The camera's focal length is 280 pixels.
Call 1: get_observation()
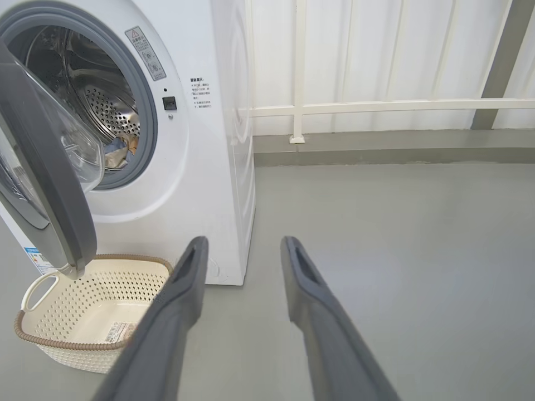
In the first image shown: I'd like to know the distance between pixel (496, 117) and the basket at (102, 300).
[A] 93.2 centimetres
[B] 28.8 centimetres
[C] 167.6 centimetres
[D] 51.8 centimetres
C
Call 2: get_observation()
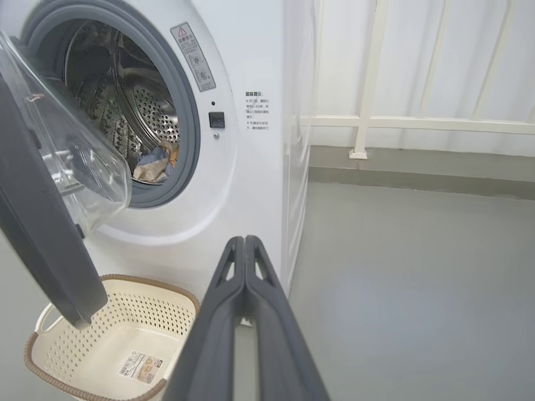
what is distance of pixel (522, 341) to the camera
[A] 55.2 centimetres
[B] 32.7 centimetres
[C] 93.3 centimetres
A
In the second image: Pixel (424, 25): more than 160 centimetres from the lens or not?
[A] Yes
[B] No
B
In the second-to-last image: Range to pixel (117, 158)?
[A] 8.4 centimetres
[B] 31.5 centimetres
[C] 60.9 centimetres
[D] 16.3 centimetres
C
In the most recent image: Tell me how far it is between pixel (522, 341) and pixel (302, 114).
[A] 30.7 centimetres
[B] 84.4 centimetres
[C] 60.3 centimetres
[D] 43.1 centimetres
C
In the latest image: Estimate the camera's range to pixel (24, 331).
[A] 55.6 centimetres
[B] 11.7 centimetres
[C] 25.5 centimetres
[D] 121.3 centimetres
A
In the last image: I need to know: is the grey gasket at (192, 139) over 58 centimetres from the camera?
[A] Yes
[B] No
B
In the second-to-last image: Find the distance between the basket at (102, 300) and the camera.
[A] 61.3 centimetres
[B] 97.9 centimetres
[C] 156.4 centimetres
A
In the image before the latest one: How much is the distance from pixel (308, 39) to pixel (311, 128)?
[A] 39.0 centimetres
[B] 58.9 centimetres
A
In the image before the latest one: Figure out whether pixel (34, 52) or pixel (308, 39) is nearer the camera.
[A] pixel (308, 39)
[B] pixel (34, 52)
B
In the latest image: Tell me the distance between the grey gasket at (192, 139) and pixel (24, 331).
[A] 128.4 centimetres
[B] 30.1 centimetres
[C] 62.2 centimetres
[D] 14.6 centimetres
C
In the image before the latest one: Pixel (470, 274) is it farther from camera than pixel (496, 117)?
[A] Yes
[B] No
B
